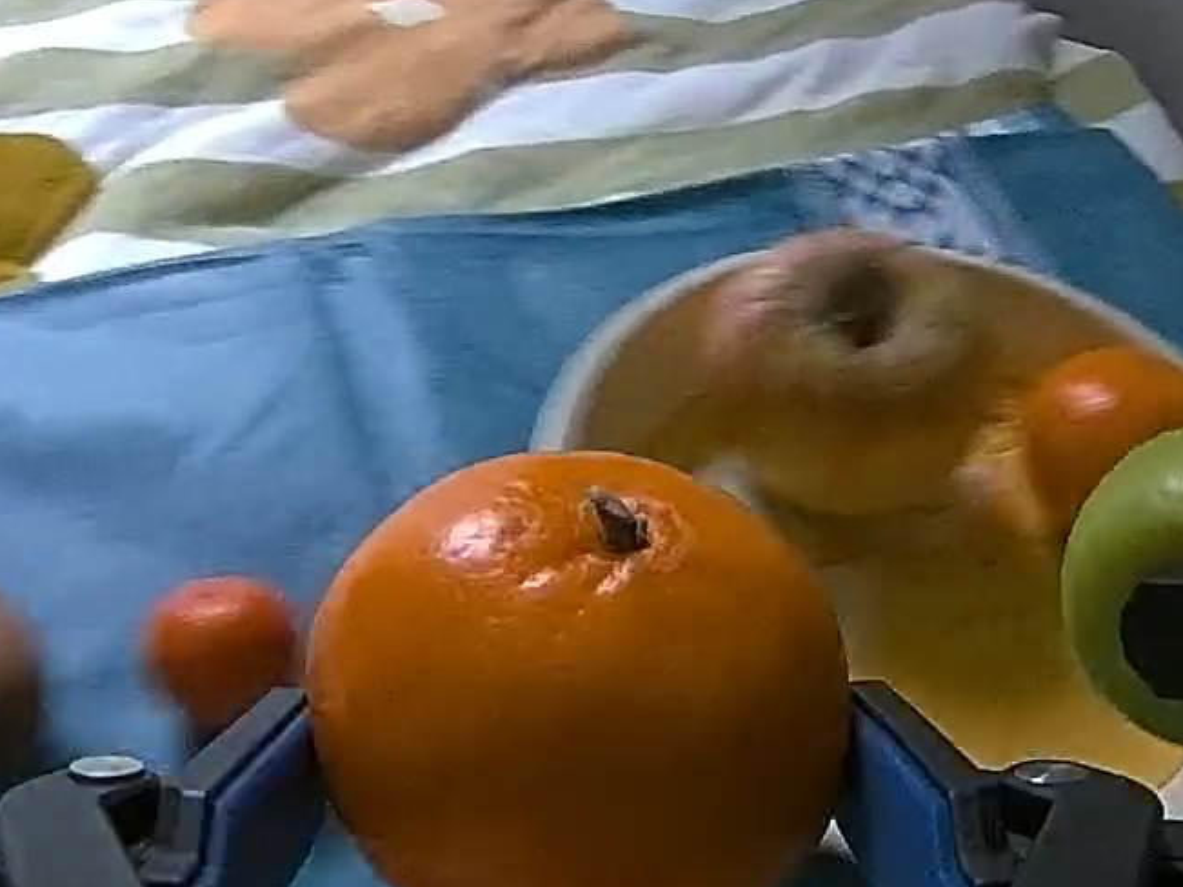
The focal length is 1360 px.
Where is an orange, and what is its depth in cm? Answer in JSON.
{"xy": [580, 677], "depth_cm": 12.0}
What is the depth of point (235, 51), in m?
0.854
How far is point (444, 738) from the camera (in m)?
0.121
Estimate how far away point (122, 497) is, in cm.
35.0
